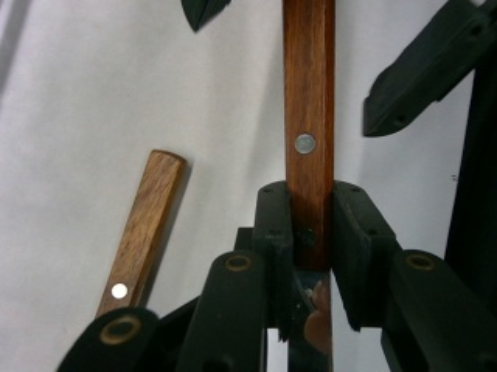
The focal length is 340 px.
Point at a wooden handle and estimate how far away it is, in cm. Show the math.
Position in the image: (165, 166)
Opposite edges: (125, 232), (159, 243)
Size in pixels = sqrt((159 - 125)^2 + (243 - 232)^2) = 36 px
Physical size ≈ 1.5 cm
Distance from the camera = focal length * physical size / size in pixels = 340 * 1.5 / 36 = 14.2 cm
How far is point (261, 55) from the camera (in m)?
0.16
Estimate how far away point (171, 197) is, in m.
0.15
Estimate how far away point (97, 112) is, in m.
0.15
